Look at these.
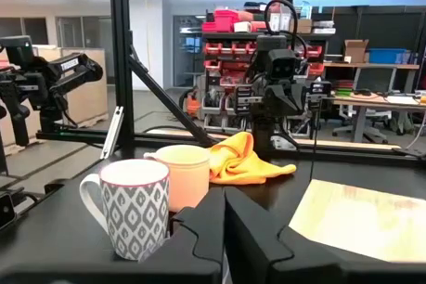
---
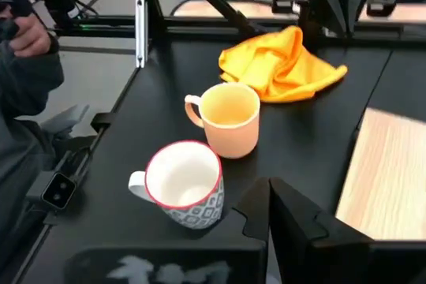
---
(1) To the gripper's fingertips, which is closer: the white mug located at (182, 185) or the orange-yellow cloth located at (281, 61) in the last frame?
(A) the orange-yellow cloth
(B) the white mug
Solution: B
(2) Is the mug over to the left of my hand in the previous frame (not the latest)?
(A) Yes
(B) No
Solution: A
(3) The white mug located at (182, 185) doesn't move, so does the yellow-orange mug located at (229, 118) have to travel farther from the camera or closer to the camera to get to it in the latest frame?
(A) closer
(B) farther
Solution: A
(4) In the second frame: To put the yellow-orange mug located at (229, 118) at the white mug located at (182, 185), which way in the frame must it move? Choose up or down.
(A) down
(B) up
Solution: A
